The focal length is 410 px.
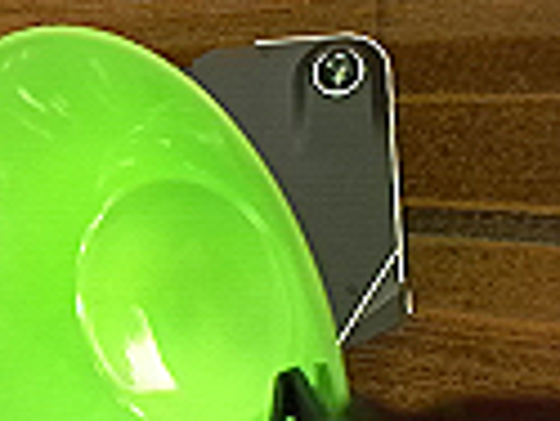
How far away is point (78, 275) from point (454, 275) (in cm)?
62.8

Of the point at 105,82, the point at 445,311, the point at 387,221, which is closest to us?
the point at 105,82

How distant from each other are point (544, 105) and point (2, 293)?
0.772 m

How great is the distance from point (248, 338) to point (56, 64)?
11.8 cm

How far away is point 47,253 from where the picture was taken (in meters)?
0.165

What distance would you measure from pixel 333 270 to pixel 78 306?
0.279m

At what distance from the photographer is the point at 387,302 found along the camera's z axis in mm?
451

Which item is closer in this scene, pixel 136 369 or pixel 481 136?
pixel 136 369

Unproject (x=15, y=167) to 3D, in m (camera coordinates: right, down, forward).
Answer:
(-0.105, -0.017, 0.153)

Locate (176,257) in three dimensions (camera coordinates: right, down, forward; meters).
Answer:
(-0.040, 0.018, 0.156)

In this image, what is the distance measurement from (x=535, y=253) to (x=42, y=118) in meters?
0.713

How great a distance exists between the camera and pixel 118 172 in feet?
0.529

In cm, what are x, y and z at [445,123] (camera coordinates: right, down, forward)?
(27.4, -14.6, 69.9)

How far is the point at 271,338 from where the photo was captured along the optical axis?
146 mm

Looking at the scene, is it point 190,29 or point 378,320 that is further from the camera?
point 190,29

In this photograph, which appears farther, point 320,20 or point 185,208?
point 320,20

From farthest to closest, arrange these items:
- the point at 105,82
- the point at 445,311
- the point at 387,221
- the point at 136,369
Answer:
the point at 445,311
the point at 387,221
the point at 136,369
the point at 105,82

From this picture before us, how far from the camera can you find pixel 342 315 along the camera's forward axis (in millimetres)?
449

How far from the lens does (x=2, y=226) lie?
0.156 meters

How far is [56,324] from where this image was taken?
16.7 centimetres

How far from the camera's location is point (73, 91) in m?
0.139

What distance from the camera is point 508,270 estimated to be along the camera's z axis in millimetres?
664

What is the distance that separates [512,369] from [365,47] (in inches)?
21.07
